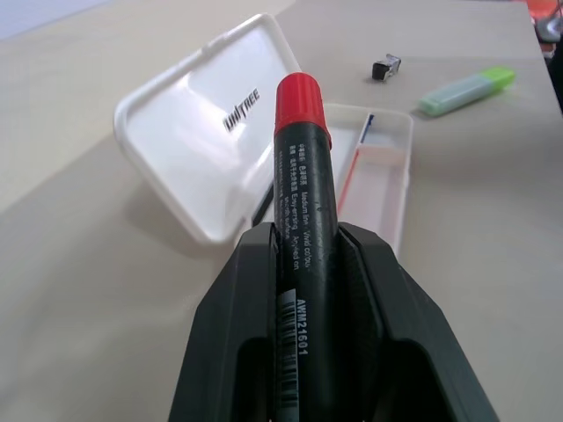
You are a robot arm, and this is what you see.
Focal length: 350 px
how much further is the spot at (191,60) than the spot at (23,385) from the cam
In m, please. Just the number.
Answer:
0.036
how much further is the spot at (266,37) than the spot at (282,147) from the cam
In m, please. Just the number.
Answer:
0.168
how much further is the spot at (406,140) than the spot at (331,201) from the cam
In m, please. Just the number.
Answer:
0.195
